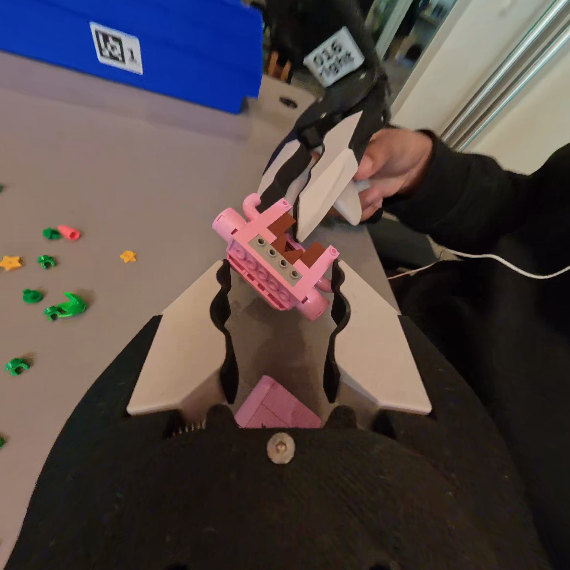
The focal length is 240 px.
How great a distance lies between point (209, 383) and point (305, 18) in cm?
23.9

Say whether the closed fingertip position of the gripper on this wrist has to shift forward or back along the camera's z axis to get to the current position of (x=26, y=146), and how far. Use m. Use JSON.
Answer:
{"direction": "forward", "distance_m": 0.037}

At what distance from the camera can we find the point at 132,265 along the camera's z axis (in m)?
0.170

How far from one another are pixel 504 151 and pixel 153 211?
3.175 m

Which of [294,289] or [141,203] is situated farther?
[141,203]

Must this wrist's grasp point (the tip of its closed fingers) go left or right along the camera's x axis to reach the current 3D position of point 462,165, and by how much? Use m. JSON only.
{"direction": "right", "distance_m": 0.190}

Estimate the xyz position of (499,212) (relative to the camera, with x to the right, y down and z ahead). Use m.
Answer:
(0.244, -0.083, 0.272)

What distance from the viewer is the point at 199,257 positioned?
192mm

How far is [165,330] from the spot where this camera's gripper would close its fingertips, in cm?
8.6

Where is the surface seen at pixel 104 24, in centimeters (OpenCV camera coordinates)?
(-17.2, -24.8, 22.8)

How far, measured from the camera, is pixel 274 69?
2.073 metres

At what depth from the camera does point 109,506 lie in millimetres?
42

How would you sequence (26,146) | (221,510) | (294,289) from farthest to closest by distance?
1. (26,146)
2. (294,289)
3. (221,510)

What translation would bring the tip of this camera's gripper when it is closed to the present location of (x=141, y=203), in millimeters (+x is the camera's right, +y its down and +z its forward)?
(-120, -53, 47)

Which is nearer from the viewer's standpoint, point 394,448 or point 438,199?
point 394,448

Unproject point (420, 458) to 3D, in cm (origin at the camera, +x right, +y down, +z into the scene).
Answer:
(2.8, 3.5, 4.9)

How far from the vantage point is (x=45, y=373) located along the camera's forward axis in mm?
125

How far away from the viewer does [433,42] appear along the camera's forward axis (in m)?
2.131

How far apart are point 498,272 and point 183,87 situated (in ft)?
1.313

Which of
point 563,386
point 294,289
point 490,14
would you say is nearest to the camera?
point 294,289

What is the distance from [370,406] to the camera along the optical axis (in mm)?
64

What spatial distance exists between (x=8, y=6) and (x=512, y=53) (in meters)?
3.237

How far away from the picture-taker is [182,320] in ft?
0.289

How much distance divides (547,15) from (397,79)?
2398 millimetres

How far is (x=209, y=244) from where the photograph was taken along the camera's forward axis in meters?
0.201

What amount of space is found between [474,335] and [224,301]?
8.77 inches
